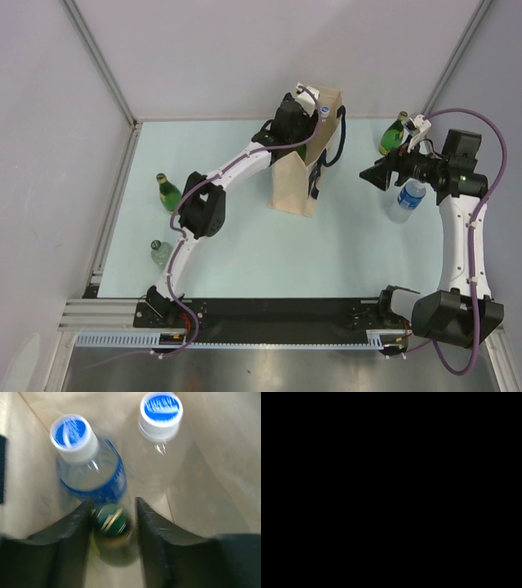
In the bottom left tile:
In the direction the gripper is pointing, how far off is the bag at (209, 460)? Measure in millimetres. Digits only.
29

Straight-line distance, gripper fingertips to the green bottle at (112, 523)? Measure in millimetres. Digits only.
28

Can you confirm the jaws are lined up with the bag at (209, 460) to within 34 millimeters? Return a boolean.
False

